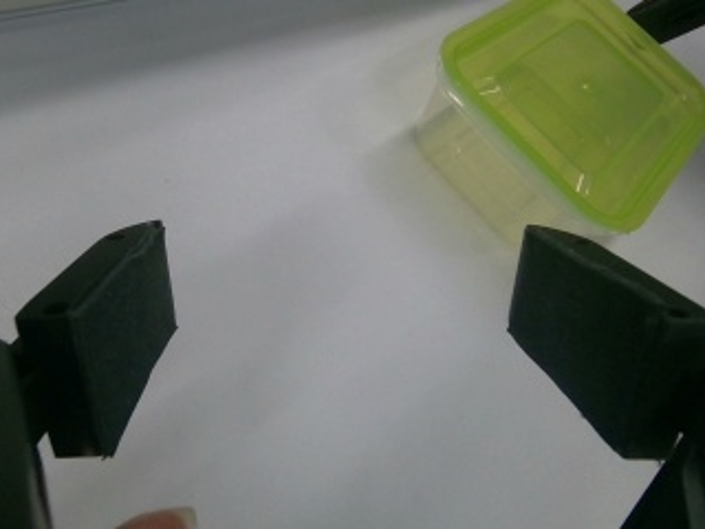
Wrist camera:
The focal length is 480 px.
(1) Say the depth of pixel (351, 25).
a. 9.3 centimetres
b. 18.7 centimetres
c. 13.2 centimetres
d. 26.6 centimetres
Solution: d. 26.6 centimetres
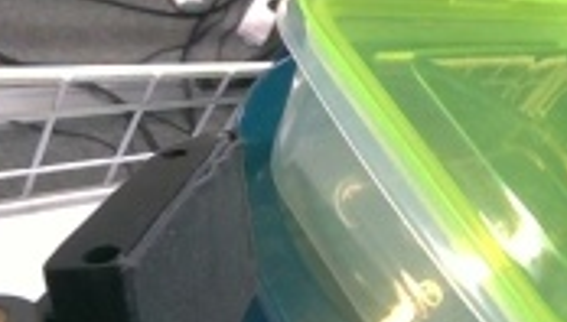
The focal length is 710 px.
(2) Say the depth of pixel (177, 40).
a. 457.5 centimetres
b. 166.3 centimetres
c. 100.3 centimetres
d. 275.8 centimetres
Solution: b. 166.3 centimetres
